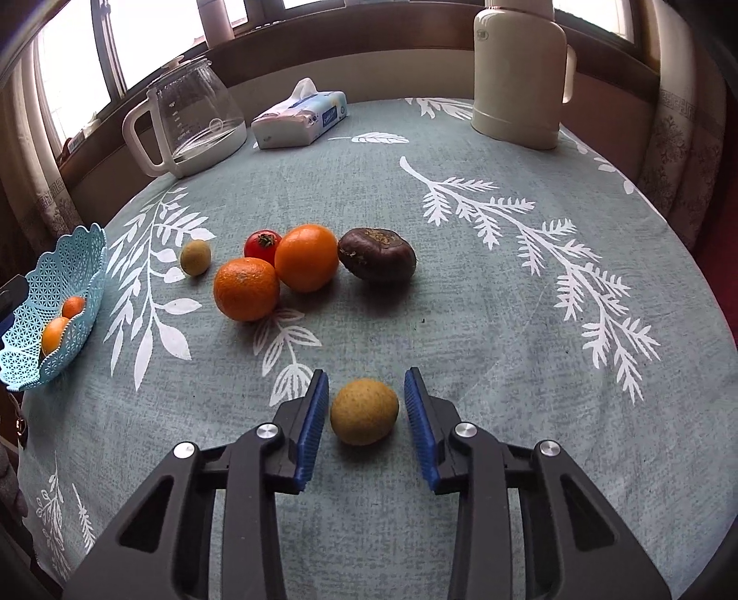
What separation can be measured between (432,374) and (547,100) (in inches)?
13.67

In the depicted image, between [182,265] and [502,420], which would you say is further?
[182,265]

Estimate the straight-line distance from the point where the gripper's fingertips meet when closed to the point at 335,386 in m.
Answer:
0.016

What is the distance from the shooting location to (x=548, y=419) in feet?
0.337

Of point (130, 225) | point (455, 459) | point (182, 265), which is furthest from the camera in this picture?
point (130, 225)

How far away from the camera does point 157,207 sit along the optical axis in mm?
299

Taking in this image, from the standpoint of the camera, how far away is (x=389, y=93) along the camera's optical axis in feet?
1.529

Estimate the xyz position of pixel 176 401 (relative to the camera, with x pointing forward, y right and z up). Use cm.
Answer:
(13.3, -11.2, -5.7)

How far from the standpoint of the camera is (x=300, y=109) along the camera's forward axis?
301 mm

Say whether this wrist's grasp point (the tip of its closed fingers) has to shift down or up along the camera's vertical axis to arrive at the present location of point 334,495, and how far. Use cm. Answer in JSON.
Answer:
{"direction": "down", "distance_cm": 4.2}

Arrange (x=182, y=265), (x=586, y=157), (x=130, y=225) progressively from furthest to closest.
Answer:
1. (x=130, y=225)
2. (x=586, y=157)
3. (x=182, y=265)

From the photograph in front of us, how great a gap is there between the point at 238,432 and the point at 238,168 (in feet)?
1.032

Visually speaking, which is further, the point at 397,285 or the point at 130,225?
the point at 130,225

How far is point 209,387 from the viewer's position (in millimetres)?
137

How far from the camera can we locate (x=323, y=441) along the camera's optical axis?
11.4cm

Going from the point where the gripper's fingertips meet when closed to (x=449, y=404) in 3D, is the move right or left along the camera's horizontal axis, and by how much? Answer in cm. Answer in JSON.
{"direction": "right", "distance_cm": 2.8}

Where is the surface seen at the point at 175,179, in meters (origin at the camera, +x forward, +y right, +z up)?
(0.371, -0.326, 0.213)

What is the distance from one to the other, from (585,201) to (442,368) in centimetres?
21.7

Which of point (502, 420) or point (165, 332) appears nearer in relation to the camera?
point (502, 420)

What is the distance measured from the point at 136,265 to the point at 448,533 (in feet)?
1.103

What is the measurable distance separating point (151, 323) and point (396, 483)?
7.94 inches

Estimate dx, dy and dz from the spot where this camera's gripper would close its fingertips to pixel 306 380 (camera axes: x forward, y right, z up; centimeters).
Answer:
(0.6, -3.1, -0.1)

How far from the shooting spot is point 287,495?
9.8 cm

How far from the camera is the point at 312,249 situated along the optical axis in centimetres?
15.1

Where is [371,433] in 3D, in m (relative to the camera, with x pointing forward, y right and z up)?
(0.102, 0.002, -0.050)

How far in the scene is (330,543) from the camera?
83 millimetres

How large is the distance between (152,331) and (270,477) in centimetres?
17.4
